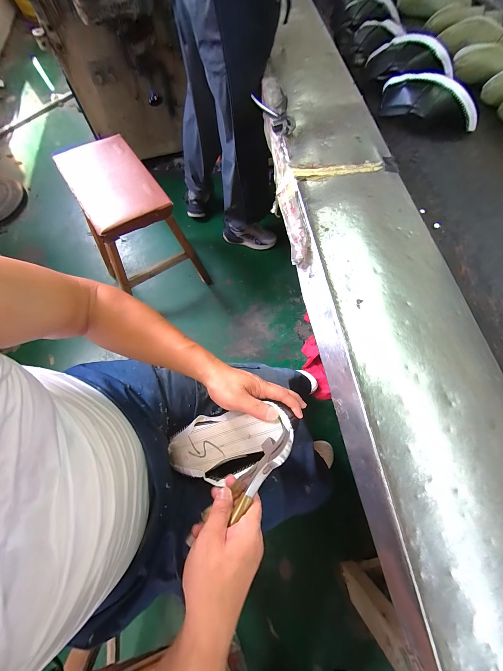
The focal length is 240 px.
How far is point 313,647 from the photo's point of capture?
705 mm

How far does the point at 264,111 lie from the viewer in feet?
1.852

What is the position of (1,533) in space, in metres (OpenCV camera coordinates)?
(-0.199, 0.157, 0.189)

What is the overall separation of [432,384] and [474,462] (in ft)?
0.340

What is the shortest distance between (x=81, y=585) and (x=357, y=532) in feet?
2.813

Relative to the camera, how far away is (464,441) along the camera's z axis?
1.028ft

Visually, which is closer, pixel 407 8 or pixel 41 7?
pixel 407 8

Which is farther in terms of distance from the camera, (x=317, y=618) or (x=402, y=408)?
(x=317, y=618)

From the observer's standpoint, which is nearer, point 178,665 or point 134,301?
point 178,665

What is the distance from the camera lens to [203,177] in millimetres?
1048

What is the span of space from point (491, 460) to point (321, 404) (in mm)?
671

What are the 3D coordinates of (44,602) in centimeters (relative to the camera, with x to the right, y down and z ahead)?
(-18.3, 23.6, 21.0)

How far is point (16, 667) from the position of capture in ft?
0.646

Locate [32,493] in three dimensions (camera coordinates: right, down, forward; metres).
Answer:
(-0.201, 0.145, 0.218)

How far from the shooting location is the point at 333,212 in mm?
446

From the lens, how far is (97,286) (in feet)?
1.126

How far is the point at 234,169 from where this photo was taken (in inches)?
31.36

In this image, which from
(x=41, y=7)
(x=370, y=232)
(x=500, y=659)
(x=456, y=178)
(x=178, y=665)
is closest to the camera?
(x=178, y=665)

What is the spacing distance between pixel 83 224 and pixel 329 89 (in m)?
1.238

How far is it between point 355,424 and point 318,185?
0.443 meters

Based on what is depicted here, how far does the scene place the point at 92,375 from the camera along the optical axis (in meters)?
0.425

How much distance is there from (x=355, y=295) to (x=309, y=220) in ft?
0.551

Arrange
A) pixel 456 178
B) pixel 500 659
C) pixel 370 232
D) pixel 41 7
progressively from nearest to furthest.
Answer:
pixel 500 659, pixel 370 232, pixel 456 178, pixel 41 7
